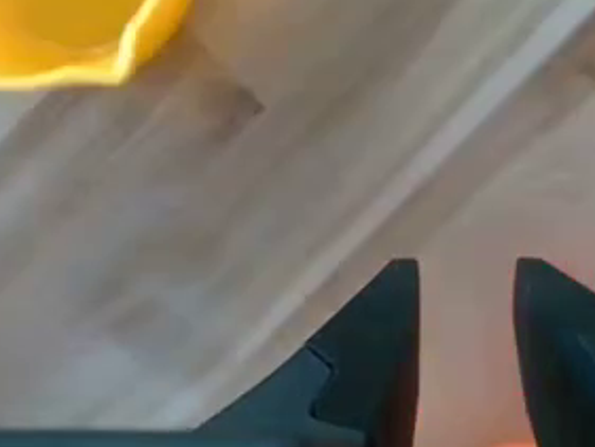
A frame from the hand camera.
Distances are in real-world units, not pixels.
distance point (111, 151) to point (229, 13): 5 centimetres.
distance from camera to point (562, 185): 18 centimetres.
Distance (point (145, 102), point (284, 306)): 7 centimetres.
point (229, 13) distance from viewpoint: 19 centimetres.
lens-to-point (39, 179) distance: 20 centimetres.
